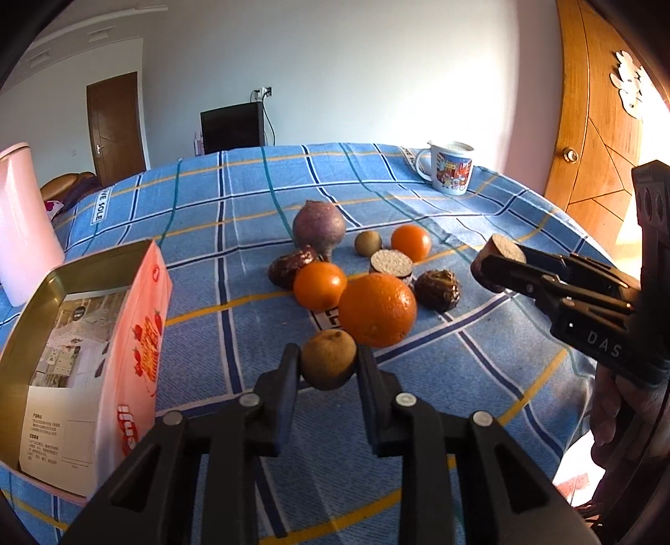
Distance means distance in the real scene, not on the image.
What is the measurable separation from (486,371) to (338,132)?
1466 mm

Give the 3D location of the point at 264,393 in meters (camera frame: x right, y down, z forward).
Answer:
(-0.023, 0.038, 0.085)

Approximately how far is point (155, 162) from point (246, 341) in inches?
167.36

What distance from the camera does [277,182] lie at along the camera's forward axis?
1.248ft

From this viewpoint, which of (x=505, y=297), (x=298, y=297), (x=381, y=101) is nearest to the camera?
(x=298, y=297)

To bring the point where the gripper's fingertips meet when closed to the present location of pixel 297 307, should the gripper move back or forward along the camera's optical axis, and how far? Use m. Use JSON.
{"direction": "forward", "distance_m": 0.053}

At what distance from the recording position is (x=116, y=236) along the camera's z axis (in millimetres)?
273

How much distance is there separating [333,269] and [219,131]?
1958 mm

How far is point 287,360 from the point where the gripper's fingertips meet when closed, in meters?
0.032

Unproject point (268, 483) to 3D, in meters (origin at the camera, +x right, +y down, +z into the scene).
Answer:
(-0.027, 0.090, 0.090)

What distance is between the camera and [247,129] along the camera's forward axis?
1.382 m

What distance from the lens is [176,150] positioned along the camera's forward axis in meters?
2.395

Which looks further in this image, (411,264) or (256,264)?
(256,264)

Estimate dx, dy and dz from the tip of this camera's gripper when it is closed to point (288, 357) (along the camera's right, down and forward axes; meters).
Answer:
(-0.017, -0.005, -0.025)

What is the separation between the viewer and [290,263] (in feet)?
0.598

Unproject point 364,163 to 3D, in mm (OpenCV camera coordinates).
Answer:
(70, -232, 441)

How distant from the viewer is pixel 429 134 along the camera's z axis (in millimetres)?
1002

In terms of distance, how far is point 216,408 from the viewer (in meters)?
0.118

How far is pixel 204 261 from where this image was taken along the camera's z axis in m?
0.226

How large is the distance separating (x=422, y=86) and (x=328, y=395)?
132.0cm

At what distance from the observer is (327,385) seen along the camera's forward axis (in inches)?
4.14

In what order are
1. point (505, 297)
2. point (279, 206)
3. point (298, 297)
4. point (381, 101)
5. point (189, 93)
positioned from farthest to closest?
point (189, 93)
point (381, 101)
point (279, 206)
point (505, 297)
point (298, 297)

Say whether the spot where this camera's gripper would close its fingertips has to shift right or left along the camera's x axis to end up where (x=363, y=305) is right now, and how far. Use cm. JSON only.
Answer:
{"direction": "right", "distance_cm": 2.0}

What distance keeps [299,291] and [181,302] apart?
10.0cm

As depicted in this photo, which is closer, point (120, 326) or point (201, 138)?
point (120, 326)

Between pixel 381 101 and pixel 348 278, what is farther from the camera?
pixel 381 101

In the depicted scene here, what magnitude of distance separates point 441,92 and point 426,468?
132.1 cm
